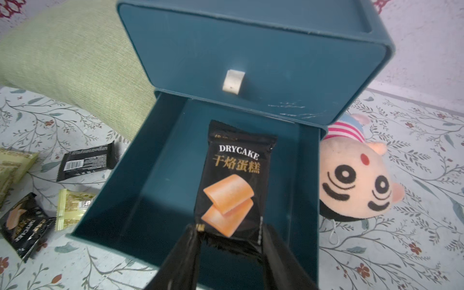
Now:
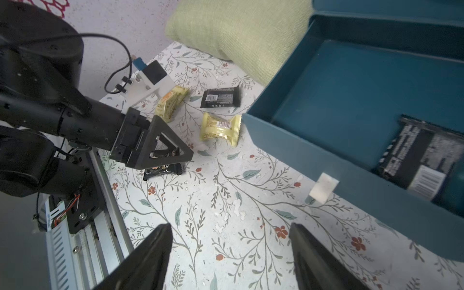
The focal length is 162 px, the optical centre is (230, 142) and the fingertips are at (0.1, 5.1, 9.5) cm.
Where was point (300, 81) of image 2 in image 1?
[168, 144]
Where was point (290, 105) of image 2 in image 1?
[160, 175]
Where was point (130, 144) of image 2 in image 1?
out of view
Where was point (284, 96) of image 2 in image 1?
[150, 166]
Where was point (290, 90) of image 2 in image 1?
[157, 157]
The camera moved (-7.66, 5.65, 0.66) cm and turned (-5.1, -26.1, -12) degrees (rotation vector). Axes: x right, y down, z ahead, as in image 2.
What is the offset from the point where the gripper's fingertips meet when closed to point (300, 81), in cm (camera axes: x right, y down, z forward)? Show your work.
In image 1: (168, 144)
Lens distortion: small
With the camera's turn undone = (168, 144) rotated by (5.1, 26.1, 12) degrees = (246, 125)
Shift in x = 246 − 300 = -54 px
Pixels from centre = 246 − 230 = 16 px
Depth = (focal length × move right − pixels from centre × move ahead) / shift = (162 × (-7.66) − 16 × 0.66) / (-54) = (-1240.92 − 10.56) / (-54) = -1251.48 / (-54) = 23.2 cm
Right of the camera ≈ 10.1 cm
Down from the camera ≈ -8.1 cm
From the fingertips = (right, down, depth) − fingertips = (10.1, -8.1, 23.2) − (0.1, 5.1, 9.5) = (10.0, -13.2, 13.7) cm
Is that point where the fingertips would close? no
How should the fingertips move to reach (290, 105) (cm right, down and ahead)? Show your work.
In image 1: (160, 175)
Lens distortion: small
With the camera's turn undone = (160, 175) rotated by (5.1, 26.1, 12) degrees = (234, 151)
Shift in x = 234 − 290 = -56 px
Pixels from centre = 234 − 230 = 4 px
Depth = (focal length × move right − pixels from centre × move ahead) / shift = (162 × (-7.66) − 4 × 0.66) / (-56) = (-1240.92 − 2.64) / (-56) = -1243.56 / (-56) = 22.2 cm
Right of the camera ≈ 8.3 cm
Down from the camera ≈ -4.6 cm
From the fingertips = (right, down, depth) − fingertips = (8.3, -4.6, 22.2) − (0.1, 5.1, 9.5) = (8.2, -9.7, 12.7) cm
Is that point where the fingertips would close? no
